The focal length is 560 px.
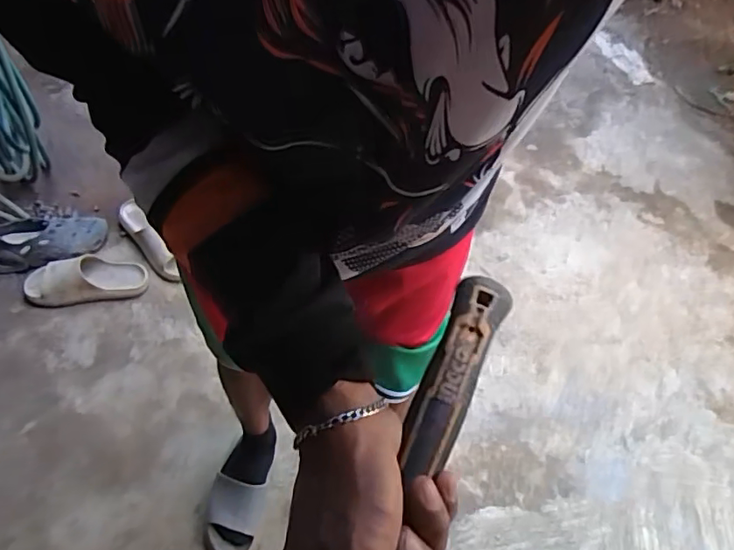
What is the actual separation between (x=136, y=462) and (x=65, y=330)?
0.392m

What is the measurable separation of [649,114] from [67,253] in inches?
78.21

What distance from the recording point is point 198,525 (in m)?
1.057

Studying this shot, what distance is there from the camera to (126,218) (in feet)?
4.894

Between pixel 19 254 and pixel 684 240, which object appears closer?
pixel 19 254

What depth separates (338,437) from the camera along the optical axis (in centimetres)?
26.6

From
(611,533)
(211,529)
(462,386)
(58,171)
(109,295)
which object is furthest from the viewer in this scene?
(58,171)

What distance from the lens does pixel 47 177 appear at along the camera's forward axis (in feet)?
5.272

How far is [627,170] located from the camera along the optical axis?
196.1cm

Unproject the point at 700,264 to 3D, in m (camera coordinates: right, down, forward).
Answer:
(0.924, -0.021, 1.716)

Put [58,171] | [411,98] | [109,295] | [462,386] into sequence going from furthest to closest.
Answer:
[58,171] > [109,295] > [462,386] > [411,98]

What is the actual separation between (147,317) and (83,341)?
15.9cm

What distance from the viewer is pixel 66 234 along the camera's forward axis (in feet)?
4.687

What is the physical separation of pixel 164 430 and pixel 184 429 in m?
0.041

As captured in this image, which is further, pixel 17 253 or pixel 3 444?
pixel 17 253

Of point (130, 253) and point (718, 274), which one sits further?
point (718, 274)

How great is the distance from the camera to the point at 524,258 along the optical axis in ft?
5.374

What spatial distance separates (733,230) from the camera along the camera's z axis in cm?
182.0

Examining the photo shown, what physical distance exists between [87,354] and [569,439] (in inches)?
45.04

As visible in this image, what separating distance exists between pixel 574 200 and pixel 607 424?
2.421 ft

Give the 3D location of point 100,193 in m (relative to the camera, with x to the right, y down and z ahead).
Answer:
(-0.790, -0.236, 1.568)

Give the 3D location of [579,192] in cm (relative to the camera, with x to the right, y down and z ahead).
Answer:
(64.6, -24.9, 186.5)

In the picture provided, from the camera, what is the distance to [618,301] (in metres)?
1.629
